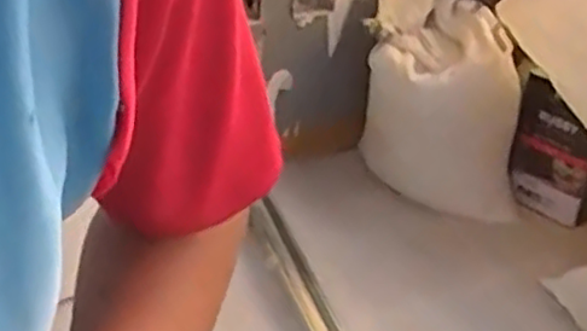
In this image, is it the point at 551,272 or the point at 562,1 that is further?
the point at 551,272

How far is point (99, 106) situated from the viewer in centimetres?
23.9

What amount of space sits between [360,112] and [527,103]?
0.885 feet

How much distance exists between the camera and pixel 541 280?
117.9 cm

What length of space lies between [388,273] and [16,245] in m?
1.075

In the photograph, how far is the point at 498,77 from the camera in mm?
1323

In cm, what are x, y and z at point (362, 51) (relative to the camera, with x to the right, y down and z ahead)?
(11.4, -18.8, 135.2)

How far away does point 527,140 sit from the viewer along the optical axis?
4.537ft

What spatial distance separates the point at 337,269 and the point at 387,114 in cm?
27.5

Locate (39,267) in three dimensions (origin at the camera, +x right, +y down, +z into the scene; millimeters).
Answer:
(-76, 31, 237)

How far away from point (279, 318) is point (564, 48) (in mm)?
508

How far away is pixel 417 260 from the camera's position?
4.203ft

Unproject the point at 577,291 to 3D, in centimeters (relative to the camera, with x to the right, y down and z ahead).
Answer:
(38.4, 17.1, 112.1)

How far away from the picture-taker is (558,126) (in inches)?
51.17

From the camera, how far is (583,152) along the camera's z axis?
125.5 cm

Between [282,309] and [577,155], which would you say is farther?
[577,155]

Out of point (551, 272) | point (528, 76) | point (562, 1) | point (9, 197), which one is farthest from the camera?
point (528, 76)

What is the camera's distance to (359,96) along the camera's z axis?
136.8 centimetres

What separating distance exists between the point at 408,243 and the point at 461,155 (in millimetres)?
176

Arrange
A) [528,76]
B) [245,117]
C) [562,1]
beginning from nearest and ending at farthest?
[245,117] → [562,1] → [528,76]

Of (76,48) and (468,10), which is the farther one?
(468,10)

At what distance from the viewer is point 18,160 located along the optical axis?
0.690 ft
